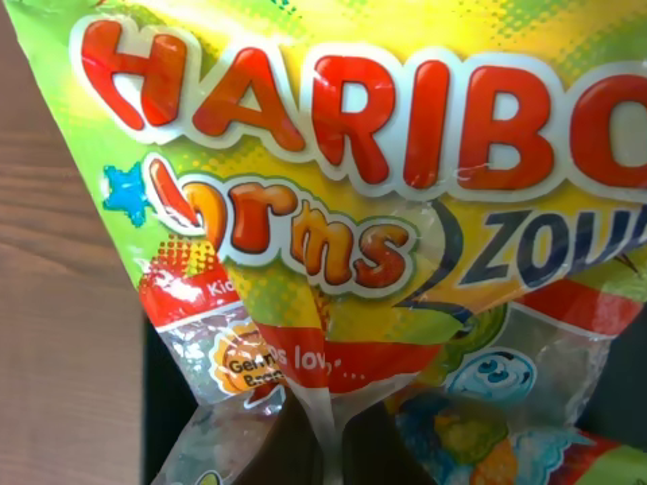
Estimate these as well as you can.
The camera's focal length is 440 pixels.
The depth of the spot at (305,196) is 0.073 meters.
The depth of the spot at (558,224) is 0.073 meters.
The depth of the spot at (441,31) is 0.069 meters.
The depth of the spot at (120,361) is 0.276 meters.
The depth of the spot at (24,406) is 0.295 meters.
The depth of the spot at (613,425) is 0.205 meters.
